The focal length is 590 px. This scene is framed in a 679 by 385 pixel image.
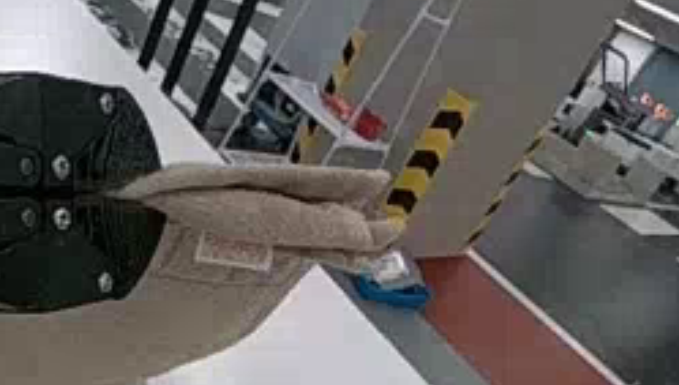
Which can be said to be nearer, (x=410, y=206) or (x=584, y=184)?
(x=410, y=206)

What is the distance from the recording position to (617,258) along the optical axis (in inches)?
183.89

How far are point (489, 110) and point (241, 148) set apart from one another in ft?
3.90

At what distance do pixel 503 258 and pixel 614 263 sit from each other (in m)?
1.57

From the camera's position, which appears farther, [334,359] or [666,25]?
[666,25]

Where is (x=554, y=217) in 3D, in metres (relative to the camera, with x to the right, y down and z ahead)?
(1.817, 0.206, 4.915)

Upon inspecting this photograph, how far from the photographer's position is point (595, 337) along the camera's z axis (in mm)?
3046

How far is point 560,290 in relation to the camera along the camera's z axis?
340.6 cm

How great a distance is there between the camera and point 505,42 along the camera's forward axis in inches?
88.15

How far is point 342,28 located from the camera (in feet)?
9.06

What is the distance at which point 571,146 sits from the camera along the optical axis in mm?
6556

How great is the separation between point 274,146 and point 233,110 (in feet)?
1.15

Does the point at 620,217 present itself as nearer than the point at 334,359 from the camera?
No

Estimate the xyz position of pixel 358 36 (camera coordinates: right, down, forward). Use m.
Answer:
(0.090, -0.712, 2.704)

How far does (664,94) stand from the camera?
8.52 metres

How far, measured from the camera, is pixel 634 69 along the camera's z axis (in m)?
8.66

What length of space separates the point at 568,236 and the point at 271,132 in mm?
2681

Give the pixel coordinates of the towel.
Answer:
[241,219]
